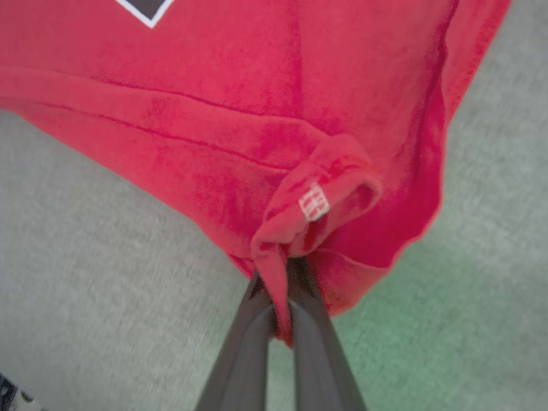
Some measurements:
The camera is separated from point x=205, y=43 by 4.2 in.
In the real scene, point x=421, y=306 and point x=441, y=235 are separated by 1.1 in, point to point.
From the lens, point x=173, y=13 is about 4.2 in away.
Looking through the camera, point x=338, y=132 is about 3.9 in away.
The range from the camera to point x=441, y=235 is 3.9 in.
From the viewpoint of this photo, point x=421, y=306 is 4.0 in away.
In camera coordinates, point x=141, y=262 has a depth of 4.7 in.
